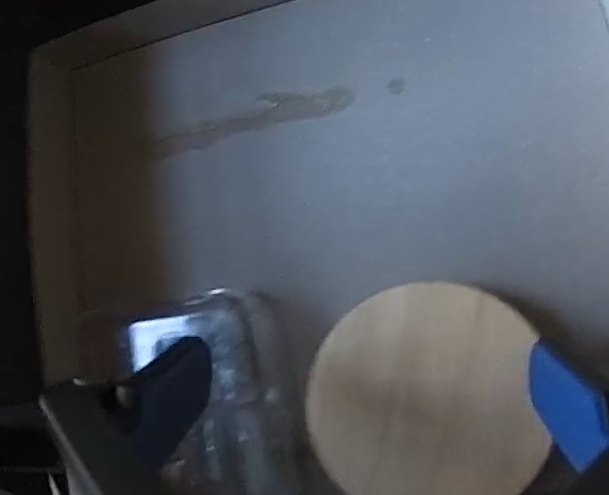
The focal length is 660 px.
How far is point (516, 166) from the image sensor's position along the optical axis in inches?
7.05

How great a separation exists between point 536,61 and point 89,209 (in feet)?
0.503

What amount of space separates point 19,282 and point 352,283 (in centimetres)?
10.1

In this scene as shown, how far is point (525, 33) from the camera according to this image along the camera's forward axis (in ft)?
0.598

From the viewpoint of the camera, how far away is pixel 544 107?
0.585ft

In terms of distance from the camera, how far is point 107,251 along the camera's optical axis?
0.217 metres

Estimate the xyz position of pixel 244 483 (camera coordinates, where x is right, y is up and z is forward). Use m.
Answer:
(-0.019, -0.071, 0.190)

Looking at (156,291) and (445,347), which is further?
(156,291)

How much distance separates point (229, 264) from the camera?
0.203m

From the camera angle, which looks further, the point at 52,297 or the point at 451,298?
the point at 52,297

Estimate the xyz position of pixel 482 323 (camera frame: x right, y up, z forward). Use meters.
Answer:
(0.045, -0.020, 0.164)

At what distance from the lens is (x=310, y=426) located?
0.177 m

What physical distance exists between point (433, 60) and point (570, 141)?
48 mm

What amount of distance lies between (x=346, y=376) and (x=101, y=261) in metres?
0.094

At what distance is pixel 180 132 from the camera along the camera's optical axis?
0.700 feet

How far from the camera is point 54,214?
0.212 meters

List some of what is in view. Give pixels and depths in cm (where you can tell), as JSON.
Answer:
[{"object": "small clear plastic case", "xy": [220, 405]}, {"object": "wooden disc", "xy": [420, 405], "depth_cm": 16.7}]
